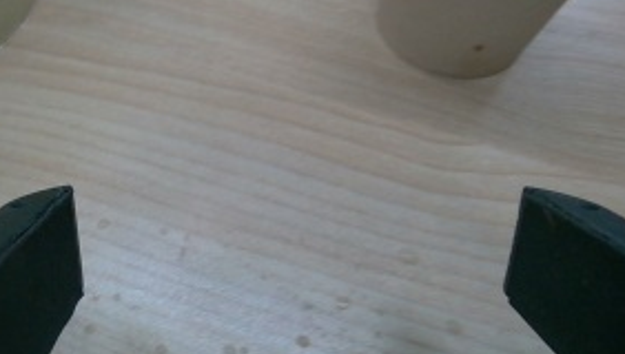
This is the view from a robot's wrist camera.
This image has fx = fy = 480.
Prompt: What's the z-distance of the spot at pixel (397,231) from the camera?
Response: 14.2 centimeters.

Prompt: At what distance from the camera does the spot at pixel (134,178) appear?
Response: 13.9 centimeters.

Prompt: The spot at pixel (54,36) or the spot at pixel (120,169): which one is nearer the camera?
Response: The spot at pixel (120,169).

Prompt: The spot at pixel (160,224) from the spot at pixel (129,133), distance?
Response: 3.4 centimeters.

